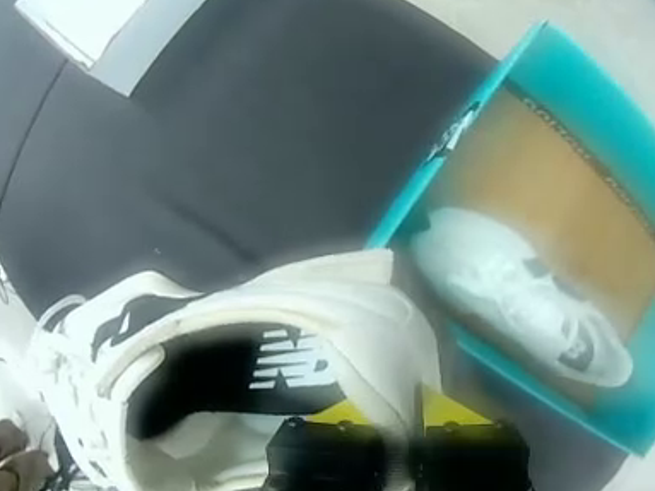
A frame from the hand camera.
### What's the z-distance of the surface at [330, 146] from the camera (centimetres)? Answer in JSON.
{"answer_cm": 40.5}

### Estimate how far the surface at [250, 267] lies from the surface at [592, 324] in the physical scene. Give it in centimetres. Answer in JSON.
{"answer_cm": 38.7}

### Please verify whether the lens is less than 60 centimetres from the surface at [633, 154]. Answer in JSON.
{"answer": true}

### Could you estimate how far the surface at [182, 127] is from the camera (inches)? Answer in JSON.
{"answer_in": 16.6}

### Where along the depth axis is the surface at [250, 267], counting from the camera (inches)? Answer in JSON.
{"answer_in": 16.6}

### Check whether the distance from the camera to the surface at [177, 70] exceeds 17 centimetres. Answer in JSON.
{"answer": true}

